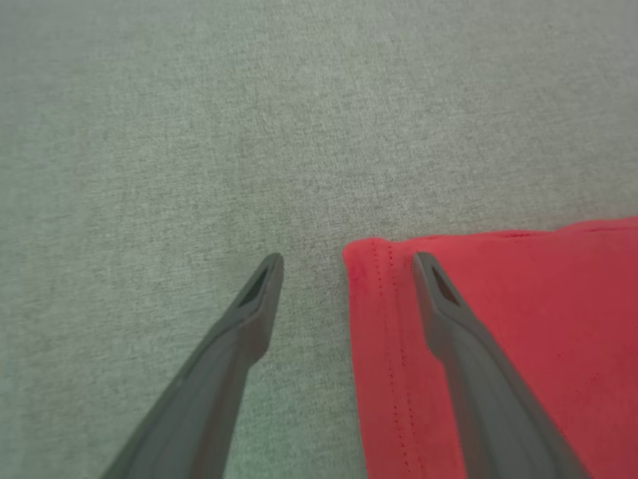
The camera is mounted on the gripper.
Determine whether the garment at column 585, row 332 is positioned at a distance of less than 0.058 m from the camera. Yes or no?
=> No
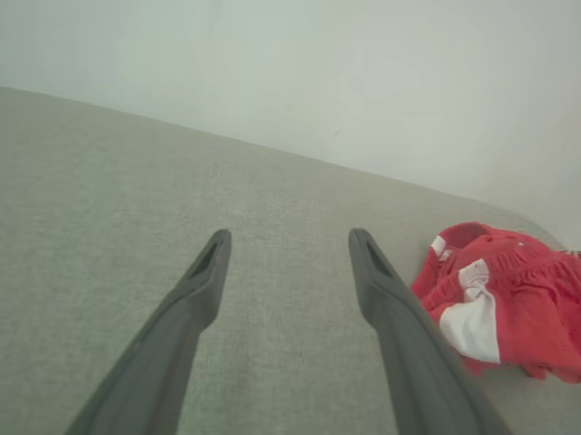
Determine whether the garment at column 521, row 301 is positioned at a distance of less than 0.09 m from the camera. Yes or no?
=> No
